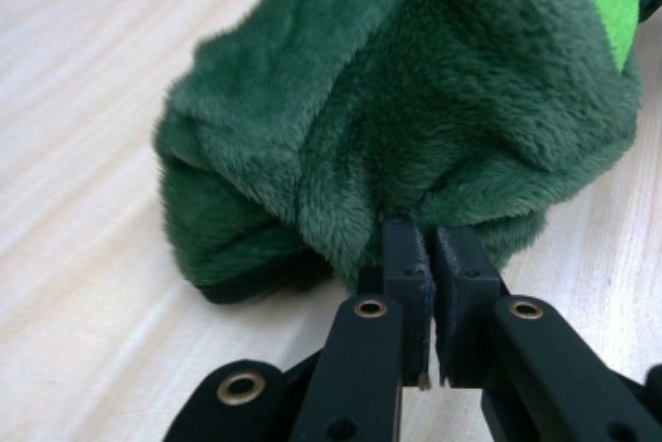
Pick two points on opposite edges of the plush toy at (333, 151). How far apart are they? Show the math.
Actual span ≈ 12.6 cm
Endpoints: (157, 151), (622, 151)
Span in pixels = 622 - 157 = 465 px
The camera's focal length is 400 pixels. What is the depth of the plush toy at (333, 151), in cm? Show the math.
Distance from the camera = focal length · actual span / span in pixels = 400 · 12.6 / 465 = 10.8 cm
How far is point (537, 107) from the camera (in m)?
0.10
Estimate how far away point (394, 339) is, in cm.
6.3
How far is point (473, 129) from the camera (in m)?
0.10
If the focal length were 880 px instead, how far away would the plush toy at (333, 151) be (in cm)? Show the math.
Distance from the camera = focal length · actual span / span in pixels = 880 · 12.6 / 465 = 23.8 cm
